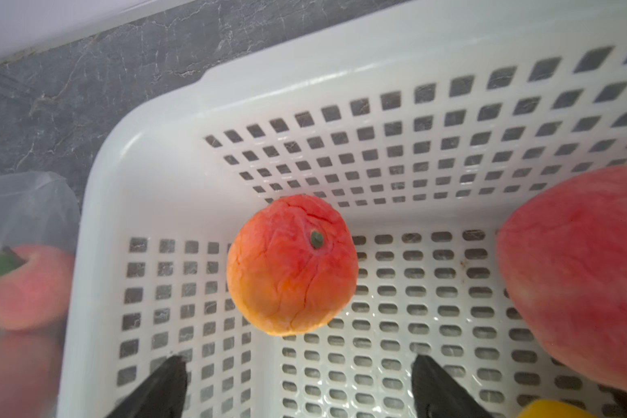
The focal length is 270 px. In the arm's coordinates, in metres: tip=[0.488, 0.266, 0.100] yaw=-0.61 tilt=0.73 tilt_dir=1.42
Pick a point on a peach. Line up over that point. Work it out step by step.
Peach: at (291, 263)
Where the gripper would land: (346, 329)
Gap right in the picture: about -0.008 m
Gap up in the picture: about 0.036 m
Picture right, in the arm's axes = (cos(yaw), sin(yaw)) = (cos(-0.61), sin(-0.61)) = (0.820, -0.573)
Picture up, in the arm's axes = (-sin(yaw), cos(yaw)) = (0.573, 0.820)
Move = gap right * picture right + gap up * picture up = -0.008 * (0.820, -0.573) + 0.036 * (0.573, 0.820) = (0.014, 0.034) m
Target = tip + move = (0.488, 0.266) + (0.014, 0.034) = (0.502, 0.300) m
Distance to move = sqrt(0.014^2 + 0.034^2) = 0.037 m
Lined up to begin with (within 0.02 m)? 0.037 >= 0.02, so no
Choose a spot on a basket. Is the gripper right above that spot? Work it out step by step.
Basket: at (284, 85)
Where the gripper would land: (346, 329)
Gap right in the picture: about 0.004 m
Gap up in the picture: about 0.089 m
Picture right, in the arm's axes = (cos(yaw), sin(yaw)) = (cos(-0.61), sin(-0.61)) = (0.820, -0.573)
Picture up, in the arm's axes = (-sin(yaw), cos(yaw)) = (0.573, 0.820)
Move = gap right * picture right + gap up * picture up = 0.004 * (0.820, -0.573) + 0.089 * (0.573, 0.820) = (0.054, 0.071) m
Target = tip + move = (0.488, 0.266) + (0.054, 0.071) = (0.542, 0.337) m
Distance to move = sqrt(0.054^2 + 0.071^2) = 0.089 m
Lined up (within 0.02 m)? 0.089 >= 0.02, so no
